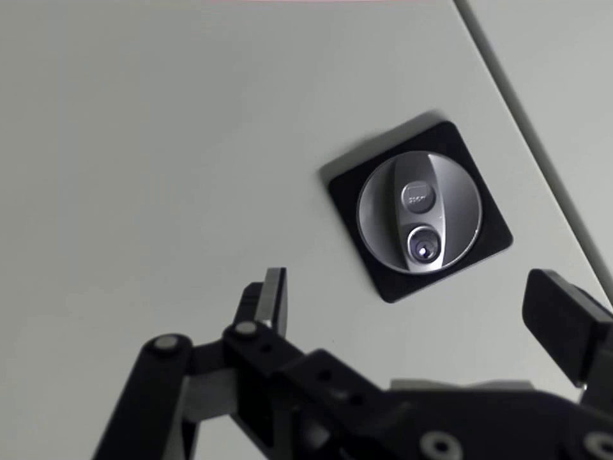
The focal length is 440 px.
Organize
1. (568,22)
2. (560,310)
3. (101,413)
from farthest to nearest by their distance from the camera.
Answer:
(101,413) > (568,22) > (560,310)

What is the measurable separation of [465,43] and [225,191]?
7.10 inches

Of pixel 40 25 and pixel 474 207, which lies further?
pixel 40 25

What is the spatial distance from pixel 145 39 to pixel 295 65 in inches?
4.06

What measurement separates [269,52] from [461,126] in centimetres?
13.3

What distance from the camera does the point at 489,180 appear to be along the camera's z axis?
27.0 cm

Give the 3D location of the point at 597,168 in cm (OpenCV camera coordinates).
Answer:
(17.7, -3.7, 26.1)

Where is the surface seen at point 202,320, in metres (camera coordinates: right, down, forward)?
(-0.071, 0.061, 0.299)

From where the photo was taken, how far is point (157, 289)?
11.70 inches

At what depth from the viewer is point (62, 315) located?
29.9cm

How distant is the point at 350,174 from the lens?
0.915 ft

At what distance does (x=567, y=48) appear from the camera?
0.854 feet

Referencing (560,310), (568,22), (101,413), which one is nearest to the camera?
(560,310)

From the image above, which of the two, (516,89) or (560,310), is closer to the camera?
(560,310)

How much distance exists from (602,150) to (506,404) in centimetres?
23.9

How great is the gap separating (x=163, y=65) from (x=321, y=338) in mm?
212

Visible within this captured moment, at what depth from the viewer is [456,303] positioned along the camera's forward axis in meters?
0.276

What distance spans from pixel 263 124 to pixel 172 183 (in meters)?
0.074

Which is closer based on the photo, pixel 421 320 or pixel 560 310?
pixel 560 310

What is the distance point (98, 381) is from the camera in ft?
0.971

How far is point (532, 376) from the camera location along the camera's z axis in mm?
271

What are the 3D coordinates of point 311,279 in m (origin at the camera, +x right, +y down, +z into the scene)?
(0.004, 0.033, 0.290)

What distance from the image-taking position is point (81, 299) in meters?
0.299
